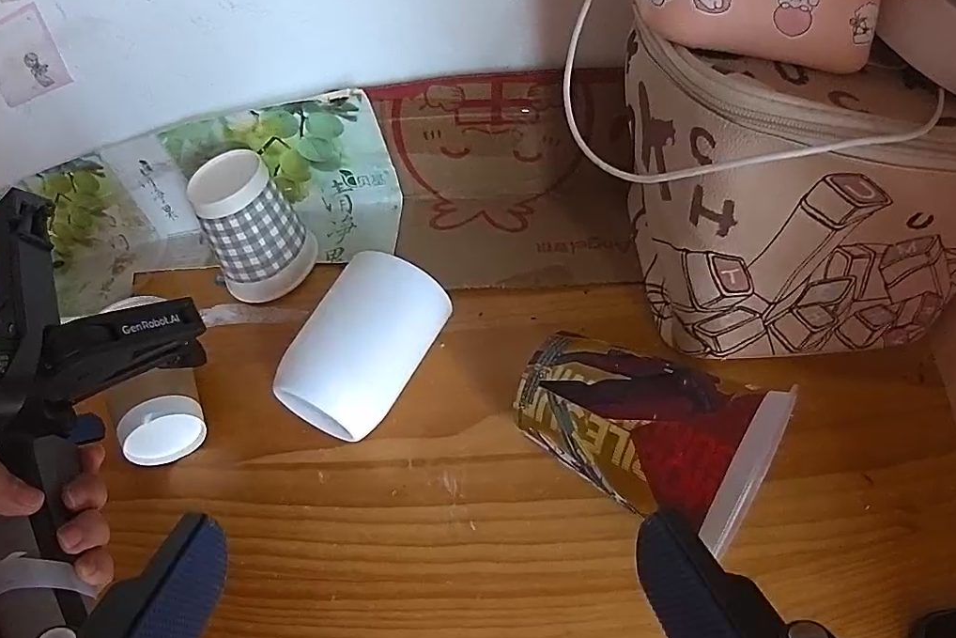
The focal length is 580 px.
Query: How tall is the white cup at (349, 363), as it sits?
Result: About 5.6 centimetres.
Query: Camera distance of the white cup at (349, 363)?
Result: About 27.8 centimetres.
